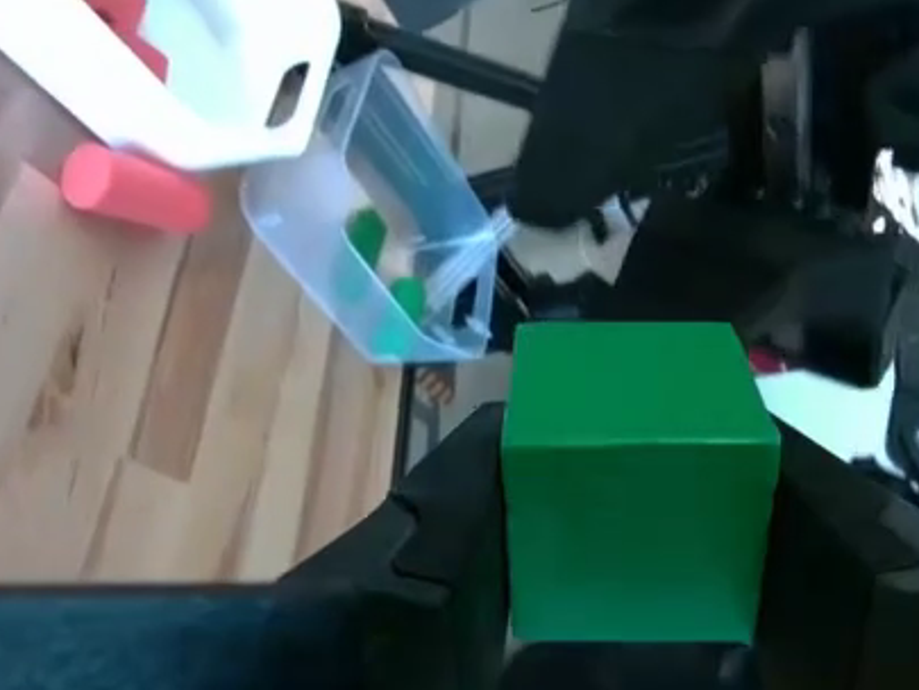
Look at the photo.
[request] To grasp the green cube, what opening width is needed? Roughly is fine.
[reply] About 3 cm across.
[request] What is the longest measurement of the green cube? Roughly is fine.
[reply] I'd guess 4 cm.
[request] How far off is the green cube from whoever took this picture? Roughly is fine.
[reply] Estimated at 8 cm.
